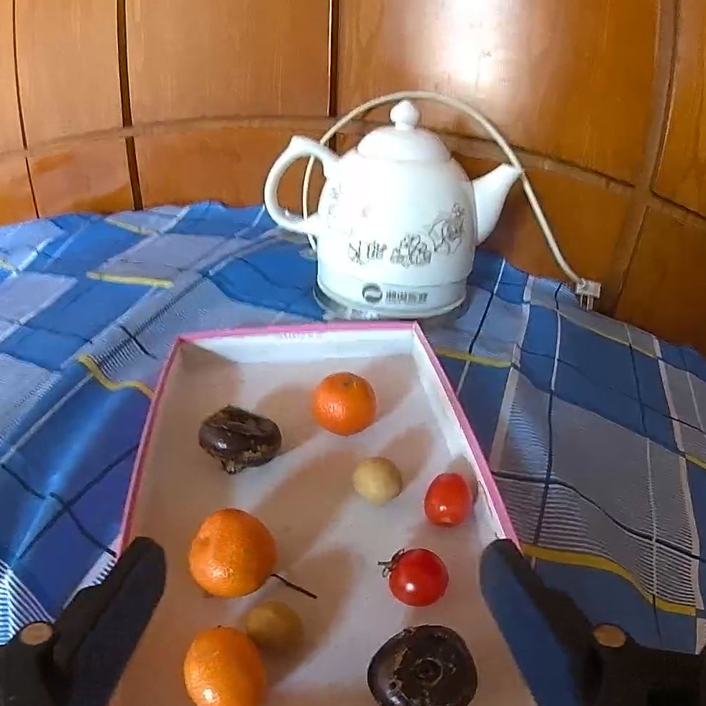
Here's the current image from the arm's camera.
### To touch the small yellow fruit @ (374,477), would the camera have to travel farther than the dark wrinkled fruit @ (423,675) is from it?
yes

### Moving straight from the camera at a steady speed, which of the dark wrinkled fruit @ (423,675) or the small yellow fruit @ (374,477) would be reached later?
the small yellow fruit

